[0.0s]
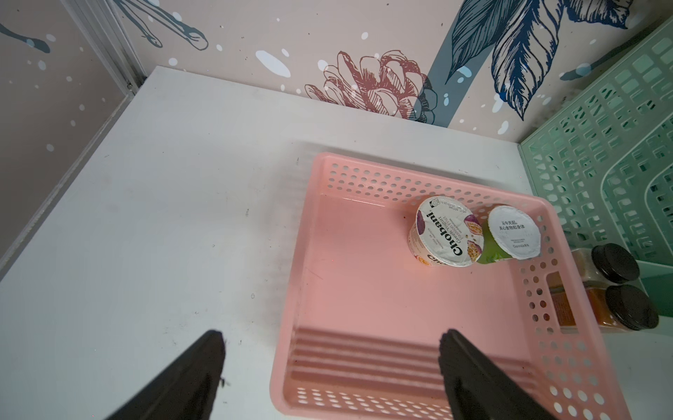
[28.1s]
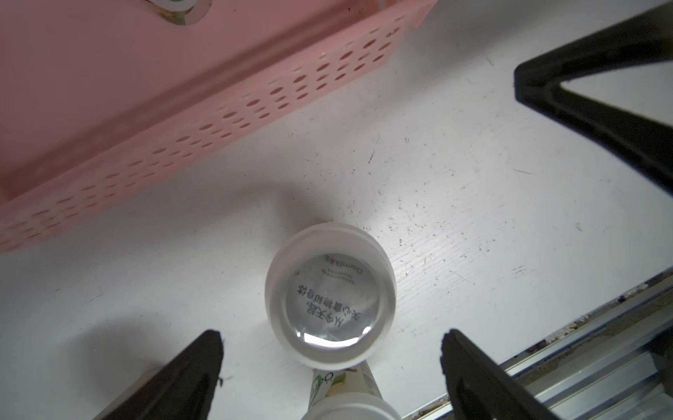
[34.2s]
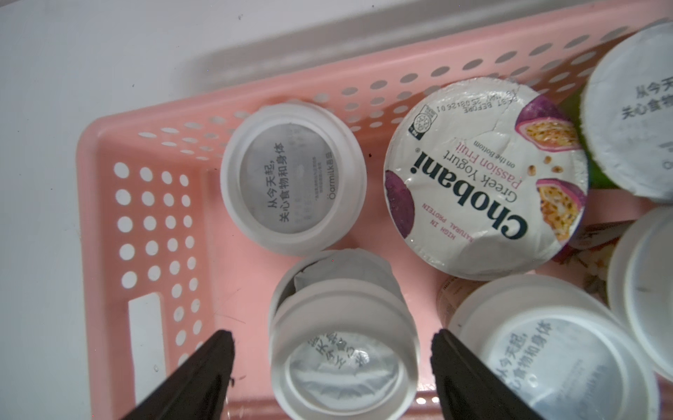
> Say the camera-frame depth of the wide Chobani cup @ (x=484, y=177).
around 0.119 m
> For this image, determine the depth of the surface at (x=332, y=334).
around 0.096 m
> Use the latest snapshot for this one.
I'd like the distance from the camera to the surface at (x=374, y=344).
around 0.096 m
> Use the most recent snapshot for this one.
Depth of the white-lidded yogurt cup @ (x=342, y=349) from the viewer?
around 0.101 m
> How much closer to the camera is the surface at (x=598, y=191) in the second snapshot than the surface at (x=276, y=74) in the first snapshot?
0.241 m
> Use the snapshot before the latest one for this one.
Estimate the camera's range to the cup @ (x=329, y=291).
around 0.118 m
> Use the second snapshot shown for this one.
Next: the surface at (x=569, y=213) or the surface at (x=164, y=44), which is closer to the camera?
the surface at (x=164, y=44)
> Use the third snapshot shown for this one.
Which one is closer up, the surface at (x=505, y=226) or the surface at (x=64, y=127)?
the surface at (x=505, y=226)
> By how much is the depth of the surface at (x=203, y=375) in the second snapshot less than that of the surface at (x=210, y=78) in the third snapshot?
0.126 m
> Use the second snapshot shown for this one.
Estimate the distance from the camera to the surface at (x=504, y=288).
around 0.209 m
